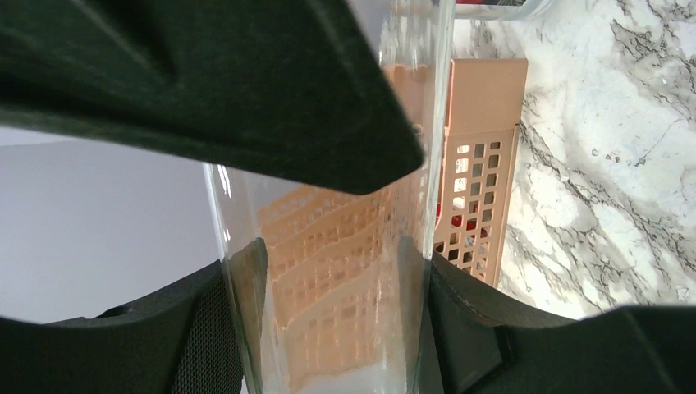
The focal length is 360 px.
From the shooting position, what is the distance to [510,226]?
40.1cm

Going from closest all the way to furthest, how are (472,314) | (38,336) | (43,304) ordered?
(38,336) → (472,314) → (43,304)

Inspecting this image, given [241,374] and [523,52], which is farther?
[523,52]

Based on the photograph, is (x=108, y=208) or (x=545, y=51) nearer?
(x=545, y=51)

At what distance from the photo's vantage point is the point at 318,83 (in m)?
0.048

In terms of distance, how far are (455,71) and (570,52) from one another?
9.9 cm

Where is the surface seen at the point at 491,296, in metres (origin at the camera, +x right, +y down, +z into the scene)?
(0.034, 0.023, 0.086)

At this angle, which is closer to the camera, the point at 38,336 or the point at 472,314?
the point at 38,336

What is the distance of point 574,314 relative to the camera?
0.341 m

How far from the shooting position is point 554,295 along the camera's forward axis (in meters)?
0.359

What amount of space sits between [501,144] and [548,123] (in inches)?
1.90

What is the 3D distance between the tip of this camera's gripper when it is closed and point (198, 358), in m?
0.080

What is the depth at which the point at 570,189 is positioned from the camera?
0.325 meters

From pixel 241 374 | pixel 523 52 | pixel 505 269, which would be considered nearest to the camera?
pixel 241 374

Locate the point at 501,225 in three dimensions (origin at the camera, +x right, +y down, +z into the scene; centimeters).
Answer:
(17.2, 2.8, 40.7)

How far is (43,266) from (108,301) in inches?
4.75

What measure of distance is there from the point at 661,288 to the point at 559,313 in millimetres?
104

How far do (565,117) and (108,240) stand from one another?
0.700 meters

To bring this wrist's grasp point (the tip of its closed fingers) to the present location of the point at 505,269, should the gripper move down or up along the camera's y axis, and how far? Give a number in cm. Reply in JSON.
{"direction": "down", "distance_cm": 6.3}

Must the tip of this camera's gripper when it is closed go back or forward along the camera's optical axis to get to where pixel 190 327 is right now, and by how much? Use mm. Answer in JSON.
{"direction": "back", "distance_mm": 78}

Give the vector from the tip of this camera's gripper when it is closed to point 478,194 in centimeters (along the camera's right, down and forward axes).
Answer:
(14.5, -2.6, 23.3)

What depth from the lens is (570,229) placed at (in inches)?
13.08

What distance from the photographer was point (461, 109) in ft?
1.105

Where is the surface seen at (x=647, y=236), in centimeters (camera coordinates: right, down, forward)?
(22.8, 2.7, 27.0)

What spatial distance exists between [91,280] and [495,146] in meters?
0.644

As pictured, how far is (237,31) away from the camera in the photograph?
43mm

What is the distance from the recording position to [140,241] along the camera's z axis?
62.6 cm
